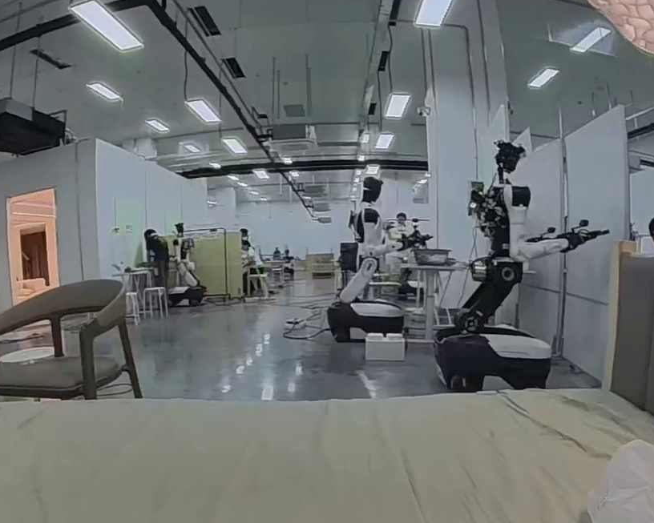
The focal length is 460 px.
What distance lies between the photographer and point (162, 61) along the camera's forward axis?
267.86 inches

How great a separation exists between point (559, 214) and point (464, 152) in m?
2.843

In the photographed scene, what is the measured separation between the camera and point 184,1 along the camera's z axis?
6077 millimetres

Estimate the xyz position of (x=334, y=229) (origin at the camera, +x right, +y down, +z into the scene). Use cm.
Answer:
(12.8, -54.1, 765.2)

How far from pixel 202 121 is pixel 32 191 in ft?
10.237

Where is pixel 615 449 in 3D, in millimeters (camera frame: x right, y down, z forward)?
(518, 294, 654)

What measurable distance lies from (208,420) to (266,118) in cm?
807.1

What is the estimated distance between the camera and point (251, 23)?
6803 mm

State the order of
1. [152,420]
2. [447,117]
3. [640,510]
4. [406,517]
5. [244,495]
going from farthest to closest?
[447,117] → [152,420] → [244,495] → [406,517] → [640,510]

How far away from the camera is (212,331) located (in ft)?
16.541

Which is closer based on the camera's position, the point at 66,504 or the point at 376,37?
the point at 66,504

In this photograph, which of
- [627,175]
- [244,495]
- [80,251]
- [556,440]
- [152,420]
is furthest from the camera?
[80,251]

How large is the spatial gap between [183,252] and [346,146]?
3336 mm

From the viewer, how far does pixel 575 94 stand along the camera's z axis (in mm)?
7140

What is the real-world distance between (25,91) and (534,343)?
7.889 metres

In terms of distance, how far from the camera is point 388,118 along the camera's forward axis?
753.8 cm

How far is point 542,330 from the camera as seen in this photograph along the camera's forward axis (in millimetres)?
3679

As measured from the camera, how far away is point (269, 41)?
7092 mm

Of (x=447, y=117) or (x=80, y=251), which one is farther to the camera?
(x=80, y=251)

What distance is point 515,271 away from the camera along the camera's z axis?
2.646m

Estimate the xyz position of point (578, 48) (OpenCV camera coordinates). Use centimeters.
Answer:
(397.0, -370.0, 636.8)

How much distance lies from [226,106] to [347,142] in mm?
2228

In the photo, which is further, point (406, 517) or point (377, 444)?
point (377, 444)
